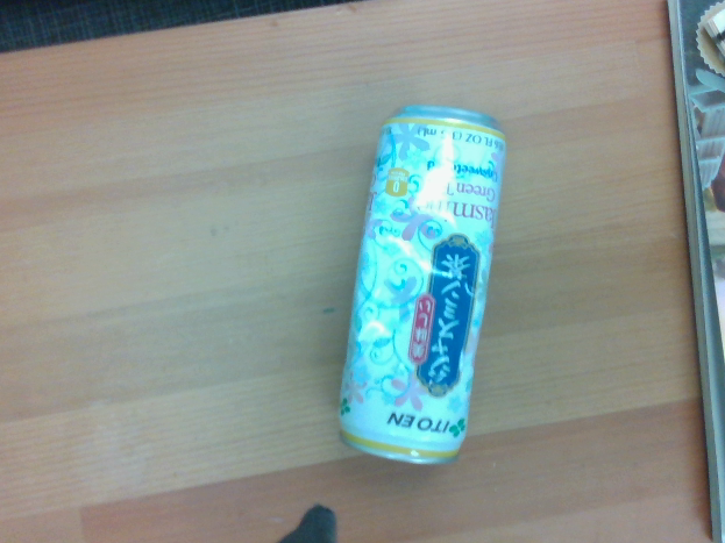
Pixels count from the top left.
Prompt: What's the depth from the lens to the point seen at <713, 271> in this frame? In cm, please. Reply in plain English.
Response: The depth of the point seen at <713, 271> is 33.2 cm.

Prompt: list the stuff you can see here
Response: a drink can, a wooden surface, a flat printed item, some dark material and a dark tip

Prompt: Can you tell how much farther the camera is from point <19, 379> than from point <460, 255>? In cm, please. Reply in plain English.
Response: The front-to-back separation from point <460, 255> back to point <19, 379> is 4.3 cm.

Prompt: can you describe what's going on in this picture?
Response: a slim drink can is lying on a light wooden surface, with its label upside down from this view. something flat with a printed picture and a grey edge is partly visible on the right. there's dark fabric-looking stuff in the top left and a dark tip poking in at the bottom.

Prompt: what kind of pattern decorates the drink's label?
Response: it has flowers and curly swirls in blue, pink and purple.

